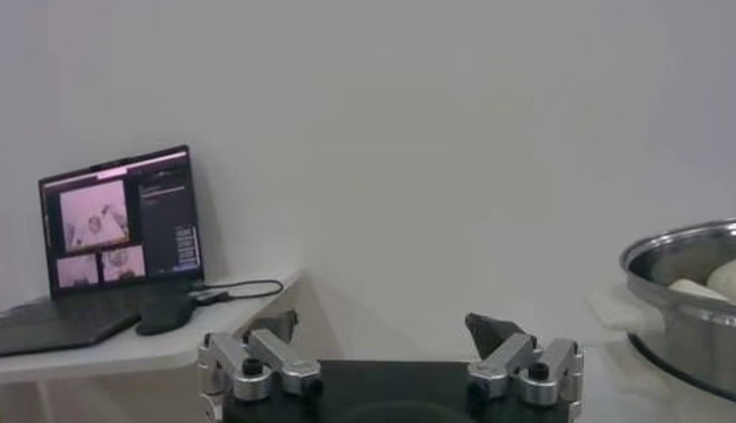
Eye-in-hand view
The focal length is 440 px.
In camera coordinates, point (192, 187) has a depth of 31.6 in.
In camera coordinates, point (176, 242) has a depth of 31.4 in.
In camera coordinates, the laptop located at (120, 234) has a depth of 32.6 in.
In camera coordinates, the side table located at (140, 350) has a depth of 19.0 in.
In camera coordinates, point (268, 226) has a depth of 31.6 in.
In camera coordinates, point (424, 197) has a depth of 29.0 in.
